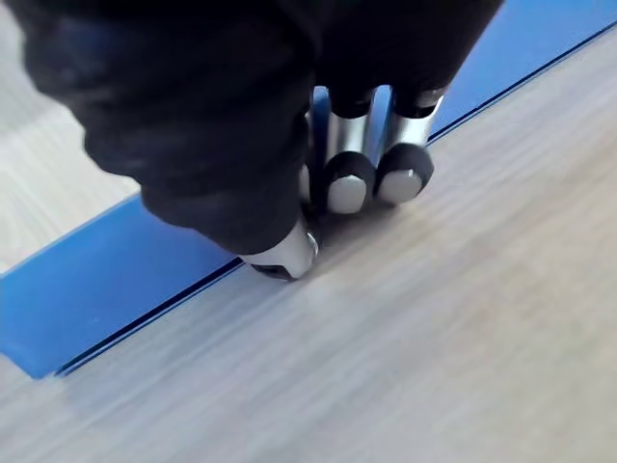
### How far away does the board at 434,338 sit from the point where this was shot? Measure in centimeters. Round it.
approximately 9 cm

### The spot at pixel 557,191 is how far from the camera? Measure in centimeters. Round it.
approximately 11 cm

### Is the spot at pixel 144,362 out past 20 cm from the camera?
no

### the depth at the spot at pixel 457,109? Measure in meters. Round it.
approximately 0.16 m

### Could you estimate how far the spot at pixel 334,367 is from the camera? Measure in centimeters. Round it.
approximately 10 cm

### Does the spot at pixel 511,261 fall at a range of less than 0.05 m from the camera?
no

